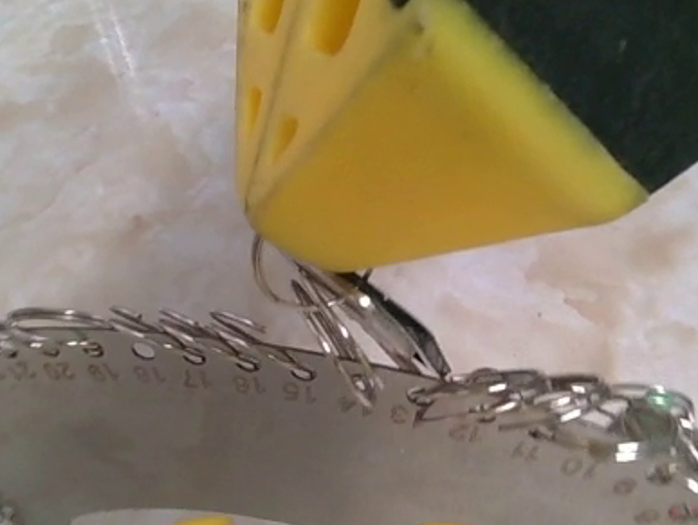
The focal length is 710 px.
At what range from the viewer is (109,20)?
17.05 inches

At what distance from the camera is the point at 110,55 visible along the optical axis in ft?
1.327

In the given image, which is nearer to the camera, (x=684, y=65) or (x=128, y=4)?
(x=684, y=65)

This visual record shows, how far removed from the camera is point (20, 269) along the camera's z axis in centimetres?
29.2

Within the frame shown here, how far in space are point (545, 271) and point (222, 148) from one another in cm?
16.1

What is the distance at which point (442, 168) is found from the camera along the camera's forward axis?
0.068 metres

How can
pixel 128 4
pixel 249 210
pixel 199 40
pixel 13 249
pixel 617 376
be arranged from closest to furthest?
1. pixel 249 210
2. pixel 617 376
3. pixel 13 249
4. pixel 199 40
5. pixel 128 4

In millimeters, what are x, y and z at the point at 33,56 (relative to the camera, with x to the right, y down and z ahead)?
(-184, -120, 410)

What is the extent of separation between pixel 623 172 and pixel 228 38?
373 millimetres

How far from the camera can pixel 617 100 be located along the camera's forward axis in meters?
0.064

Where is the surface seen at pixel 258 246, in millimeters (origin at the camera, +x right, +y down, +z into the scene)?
(-37, -6, 288)

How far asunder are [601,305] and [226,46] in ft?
0.835

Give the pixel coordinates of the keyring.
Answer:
(298, 417)

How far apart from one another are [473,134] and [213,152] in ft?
0.946

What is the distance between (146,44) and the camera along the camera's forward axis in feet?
1.344

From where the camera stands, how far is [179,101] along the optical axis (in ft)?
1.209

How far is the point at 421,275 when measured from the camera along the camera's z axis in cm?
27.8

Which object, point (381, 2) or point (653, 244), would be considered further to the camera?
point (653, 244)
